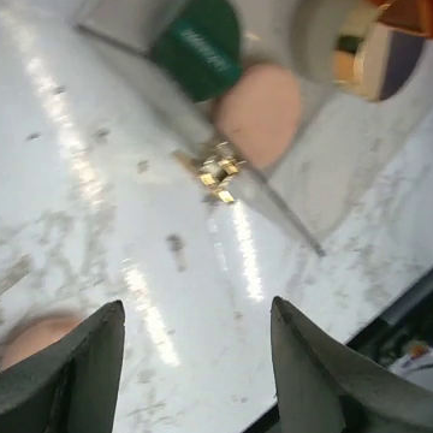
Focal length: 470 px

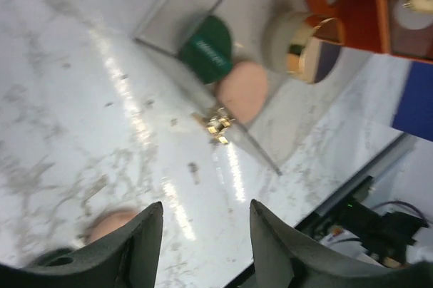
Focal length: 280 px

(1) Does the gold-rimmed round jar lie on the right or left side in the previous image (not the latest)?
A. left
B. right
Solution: B
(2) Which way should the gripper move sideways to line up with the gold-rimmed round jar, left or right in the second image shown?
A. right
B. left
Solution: A
